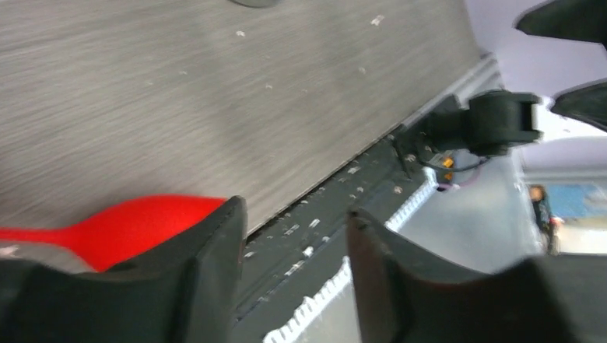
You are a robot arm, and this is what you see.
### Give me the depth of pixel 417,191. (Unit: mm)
532 millimetres

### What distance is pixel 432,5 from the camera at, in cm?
58 centimetres

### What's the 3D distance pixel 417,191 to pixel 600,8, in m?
0.33 metres

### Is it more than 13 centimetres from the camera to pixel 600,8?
yes

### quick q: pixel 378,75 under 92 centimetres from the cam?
yes

